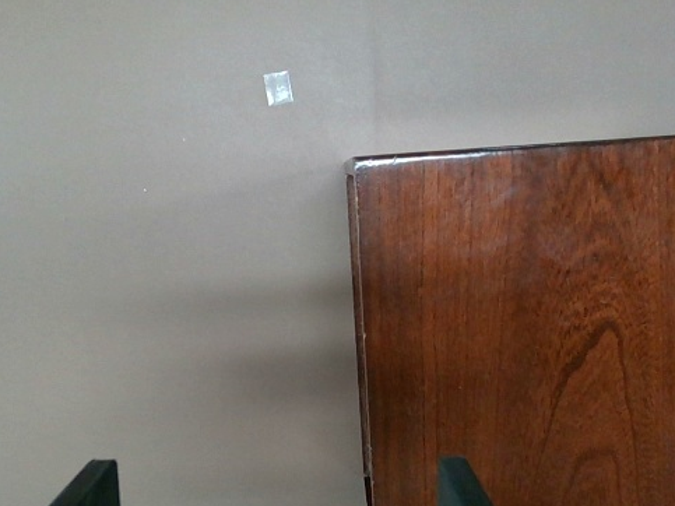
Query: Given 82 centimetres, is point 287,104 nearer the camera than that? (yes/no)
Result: yes
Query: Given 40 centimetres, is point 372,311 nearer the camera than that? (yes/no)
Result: yes
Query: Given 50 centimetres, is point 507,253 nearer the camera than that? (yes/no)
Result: yes
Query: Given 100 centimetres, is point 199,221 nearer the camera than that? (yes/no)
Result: yes
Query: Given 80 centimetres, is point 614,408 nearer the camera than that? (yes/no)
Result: yes
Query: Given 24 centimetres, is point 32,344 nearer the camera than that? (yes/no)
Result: no
